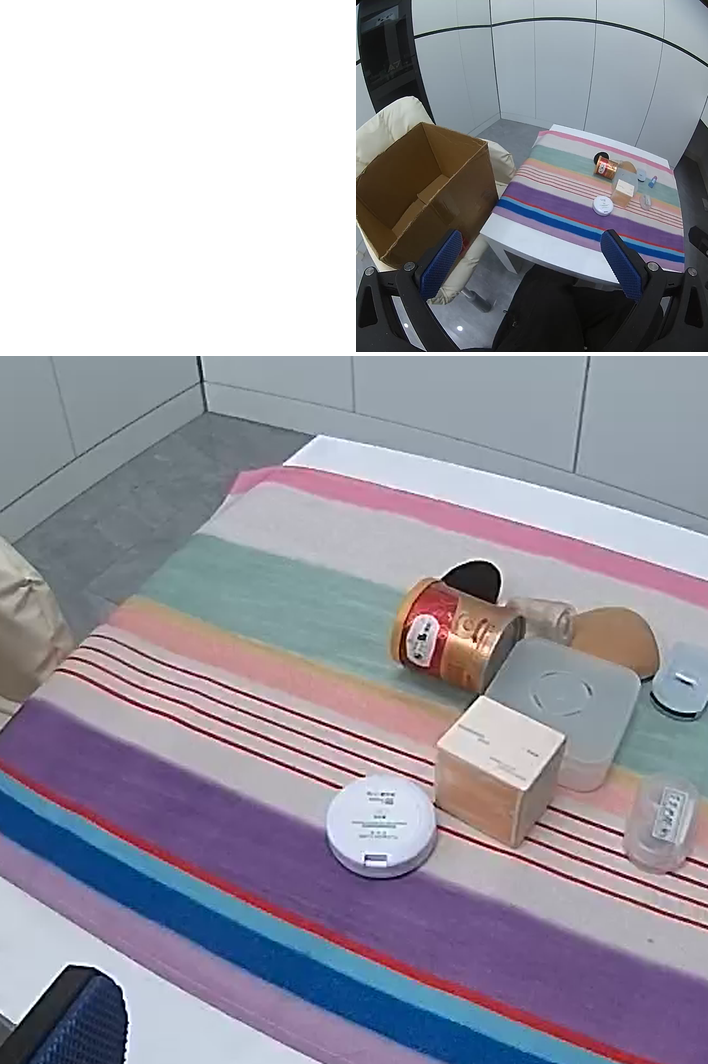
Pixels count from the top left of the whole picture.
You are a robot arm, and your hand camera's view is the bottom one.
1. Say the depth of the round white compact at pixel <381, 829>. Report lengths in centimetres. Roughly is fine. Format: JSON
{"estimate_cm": 40}
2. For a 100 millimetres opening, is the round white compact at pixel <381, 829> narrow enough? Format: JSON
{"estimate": true}
